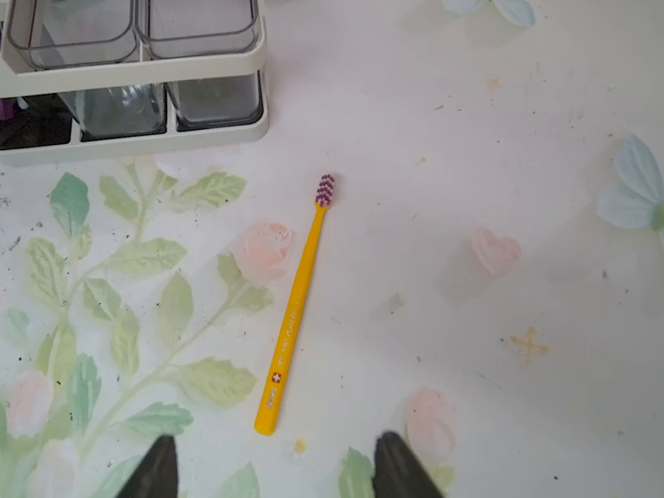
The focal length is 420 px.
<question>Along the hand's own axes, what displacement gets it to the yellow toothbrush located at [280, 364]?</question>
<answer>right 0.002 meters / down 0.131 meters / forward 0.154 meters</answer>
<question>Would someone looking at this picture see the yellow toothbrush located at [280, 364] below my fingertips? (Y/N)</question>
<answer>N</answer>
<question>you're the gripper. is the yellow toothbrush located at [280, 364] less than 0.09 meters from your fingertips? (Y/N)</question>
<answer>N</answer>
